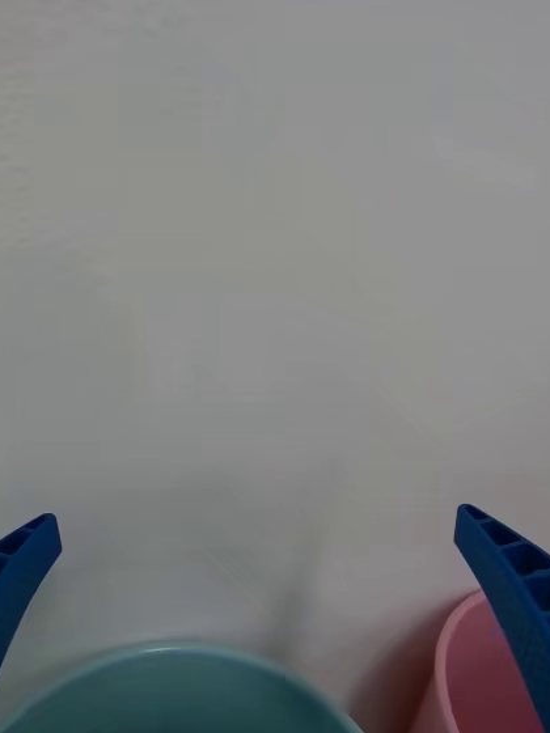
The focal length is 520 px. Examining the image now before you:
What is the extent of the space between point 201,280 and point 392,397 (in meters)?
0.089

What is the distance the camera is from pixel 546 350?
222 millimetres

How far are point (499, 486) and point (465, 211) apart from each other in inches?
5.10

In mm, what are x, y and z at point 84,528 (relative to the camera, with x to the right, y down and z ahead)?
(-70, 60, 186)

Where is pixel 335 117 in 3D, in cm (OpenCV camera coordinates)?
(2.0, -8.2, 17.0)

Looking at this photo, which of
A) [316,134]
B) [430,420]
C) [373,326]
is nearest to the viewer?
[316,134]

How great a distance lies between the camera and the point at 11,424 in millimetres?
164

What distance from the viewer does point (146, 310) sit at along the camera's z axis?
0.545 ft

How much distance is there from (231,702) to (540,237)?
0.232m

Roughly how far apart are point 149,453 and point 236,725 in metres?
0.132

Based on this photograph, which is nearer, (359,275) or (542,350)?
(359,275)

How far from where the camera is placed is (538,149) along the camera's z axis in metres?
0.196

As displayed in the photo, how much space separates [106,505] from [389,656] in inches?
7.09

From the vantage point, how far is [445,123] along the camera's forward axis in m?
0.182

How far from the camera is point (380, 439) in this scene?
21.1cm

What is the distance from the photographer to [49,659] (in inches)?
8.04

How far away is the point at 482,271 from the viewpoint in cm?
20.3

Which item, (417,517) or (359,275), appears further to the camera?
(417,517)

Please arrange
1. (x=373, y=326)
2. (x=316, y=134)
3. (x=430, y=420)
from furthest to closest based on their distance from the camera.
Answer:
1. (x=430, y=420)
2. (x=373, y=326)
3. (x=316, y=134)

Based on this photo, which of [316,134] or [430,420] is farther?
[430,420]

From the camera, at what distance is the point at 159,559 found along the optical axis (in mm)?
202

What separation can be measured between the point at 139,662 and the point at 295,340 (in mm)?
148

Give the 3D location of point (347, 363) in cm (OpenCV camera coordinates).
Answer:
(2.7, -0.1, 19.3)
